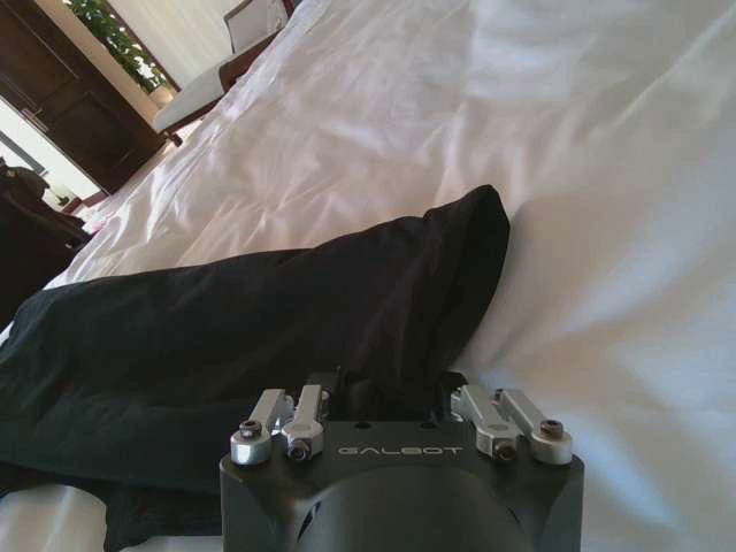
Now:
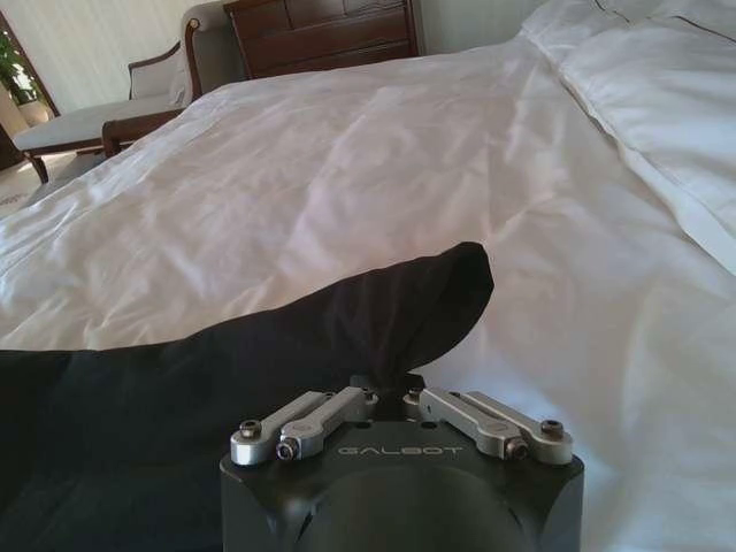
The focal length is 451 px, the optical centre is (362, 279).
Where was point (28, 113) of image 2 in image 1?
[157, 99]
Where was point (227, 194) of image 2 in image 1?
[370, 54]
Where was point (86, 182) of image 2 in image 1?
[221, 109]
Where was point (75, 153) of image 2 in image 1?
[202, 122]
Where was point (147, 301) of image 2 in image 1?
[321, 176]
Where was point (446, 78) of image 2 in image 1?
out of view
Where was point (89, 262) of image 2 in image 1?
[247, 163]
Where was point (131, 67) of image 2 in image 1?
[226, 18]
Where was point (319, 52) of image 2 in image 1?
out of view
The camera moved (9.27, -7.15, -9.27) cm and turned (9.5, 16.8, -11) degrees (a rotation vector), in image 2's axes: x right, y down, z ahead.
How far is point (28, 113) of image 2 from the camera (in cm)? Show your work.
Match in image 1: (157, 99)
Lens distortion: small
With the camera's turn undone = (157, 99) rotated by (-9.5, -16.8, 11) degrees = (28, 104)
Shift in y = 104 - 113 = -9 px, too small to triangulate
Depth by eye ≈ 460.1 cm
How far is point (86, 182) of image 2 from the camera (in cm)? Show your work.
Match in image 1: (221, 109)
Lens distortion: small
With the camera's turn undone = (221, 109) rotated by (-9.5, -16.8, 11) degrees = (103, 135)
Shift in y = 135 - 182 = -47 px
Pixels from centre = 135 - 279 = -144 px
Depth = (focal length × move down - pixels from centre × move ahead) / shift = (451 × (-7.15) - (-144) × (-9.27)) / (-47) = (-3224.65 - 1334.88) / (-47) = -4559.53 / (-47) = 97.0 cm
